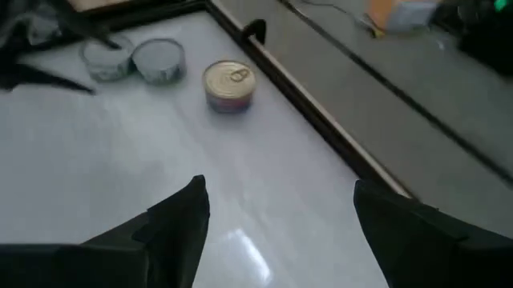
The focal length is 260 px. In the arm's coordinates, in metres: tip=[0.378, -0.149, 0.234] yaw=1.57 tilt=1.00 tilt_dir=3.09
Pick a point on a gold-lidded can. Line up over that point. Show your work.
Gold-lidded can: at (228, 83)
Spot straight below the gripper: (254, 280)
Error right in the image ≈ -0.048 m
Error up in the image ≈ 0.267 m
Image right, in the arm's axes = (cos(yaw), sin(yaw)) = (cos(1.57), sin(1.57)) = (0.001, 1.000)
Image up, in the arm's axes = (-sin(yaw), cos(yaw)) = (-1.000, 0.001)
Move = error right × image right + error up × image up = -0.048 × (0.001, 1.000) + 0.267 × (-1.000, 0.001) = (-0.267, -0.048) m
New position = tip + move = (0.378, -0.149) + (-0.267, -0.048) = (0.111, -0.197) m
Length of the move = √((-0.267)² + (-0.048)²) = 0.271 m
Lined up before moving (within 0.02 m)? 0.271 ≥ 0.02, so no
